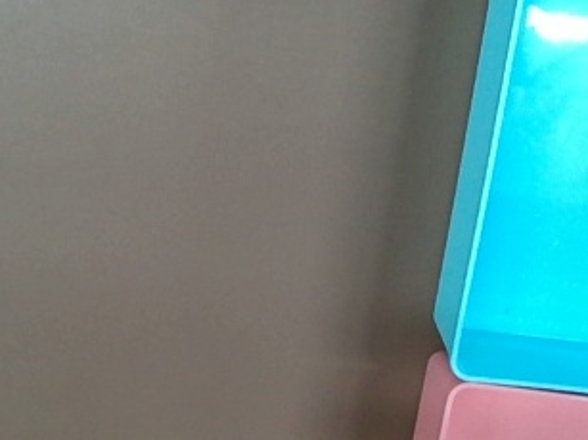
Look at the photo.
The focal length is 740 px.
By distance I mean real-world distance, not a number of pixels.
**Question:** Distance from pixel (251, 272) to pixel (408, 192)?
**Answer:** Just about 138 millimetres.

**Question:** Distance from pixel (69, 194) to pixel (558, 96)?
**Answer:** Just about 382 millimetres.

**Question:** Distance from pixel (552, 104) to pixel (493, 117)?
**Answer:** Just about 114 millimetres.

**Question:** Please report the distance between the lens and pixel (558, 96).
**Answer:** Roughly 578 millimetres from the viewpoint.

**Question:** Please tell me the depth of pixel (251, 272) as seen from the camera.
**Answer:** Somewhere near 590 millimetres.

**Question:** Tell me the distance between the camera and pixel (552, 104).
**Answer:** Somewhere near 579 millimetres.

